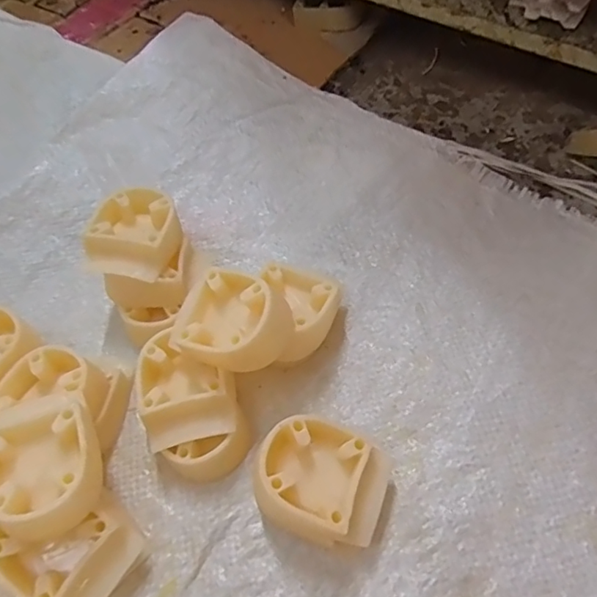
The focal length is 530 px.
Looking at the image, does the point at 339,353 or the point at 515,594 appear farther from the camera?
the point at 339,353

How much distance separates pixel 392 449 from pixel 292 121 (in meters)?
0.241

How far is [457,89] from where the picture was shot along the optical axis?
42.6 centimetres

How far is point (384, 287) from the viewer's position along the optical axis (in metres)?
0.329

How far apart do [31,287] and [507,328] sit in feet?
0.985

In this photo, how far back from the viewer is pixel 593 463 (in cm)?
26.7

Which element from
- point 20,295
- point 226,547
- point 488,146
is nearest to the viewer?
point 226,547

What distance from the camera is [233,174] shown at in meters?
0.372

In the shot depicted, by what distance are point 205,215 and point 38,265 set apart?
116mm

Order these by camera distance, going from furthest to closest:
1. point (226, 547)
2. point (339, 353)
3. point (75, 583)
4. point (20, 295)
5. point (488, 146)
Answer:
point (488, 146)
point (20, 295)
point (339, 353)
point (226, 547)
point (75, 583)

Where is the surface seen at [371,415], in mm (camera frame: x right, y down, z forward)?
(40, 64, 288)

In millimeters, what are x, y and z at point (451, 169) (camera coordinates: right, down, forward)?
(105, -89, 363)

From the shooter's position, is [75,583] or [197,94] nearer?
[75,583]

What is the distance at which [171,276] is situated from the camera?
302 millimetres

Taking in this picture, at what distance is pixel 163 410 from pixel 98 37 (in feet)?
1.291

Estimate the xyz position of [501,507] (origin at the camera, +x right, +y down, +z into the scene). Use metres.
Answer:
(0.100, 0.103, 0.259)

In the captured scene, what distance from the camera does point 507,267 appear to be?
12.98 inches

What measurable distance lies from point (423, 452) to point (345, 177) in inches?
7.59

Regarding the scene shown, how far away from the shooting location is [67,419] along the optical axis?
240 mm

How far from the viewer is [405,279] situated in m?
0.331

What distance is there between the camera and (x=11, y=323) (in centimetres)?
29.7

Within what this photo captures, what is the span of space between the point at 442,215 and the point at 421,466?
16.8cm

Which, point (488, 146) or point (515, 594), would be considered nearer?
point (515, 594)
